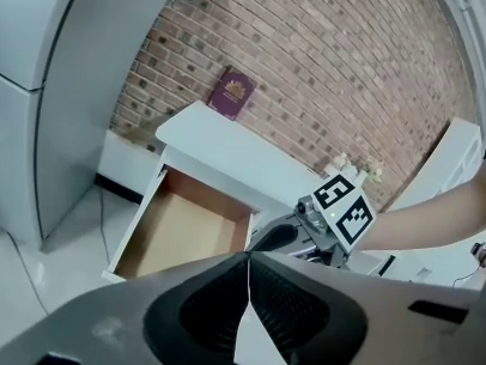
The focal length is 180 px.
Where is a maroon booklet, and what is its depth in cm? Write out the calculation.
Location: (234, 89)
Endpoints: (217, 84), (245, 102)
Apparent span = sqrt((245 - 217)^2 + (102 - 84)^2) = 33 px
Real span ≈ 15.7 cm
Distance = focal length * real span / apparent span = 180 * 15.7 / 33 = 85.6 cm
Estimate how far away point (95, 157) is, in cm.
76.5
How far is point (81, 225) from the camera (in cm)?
66.7
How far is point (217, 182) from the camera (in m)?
0.435
